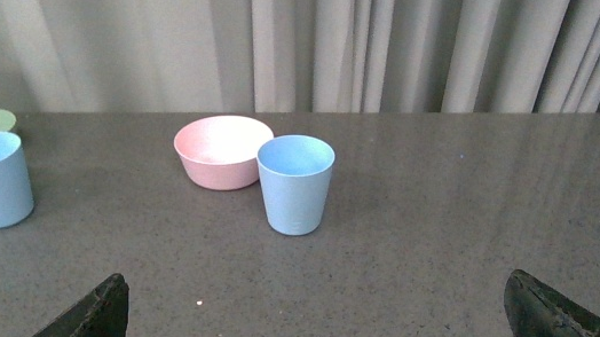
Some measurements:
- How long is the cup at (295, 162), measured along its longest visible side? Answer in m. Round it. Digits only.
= 0.10
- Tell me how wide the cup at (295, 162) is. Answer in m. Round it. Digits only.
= 0.06
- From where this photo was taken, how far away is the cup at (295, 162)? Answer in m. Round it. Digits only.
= 0.49
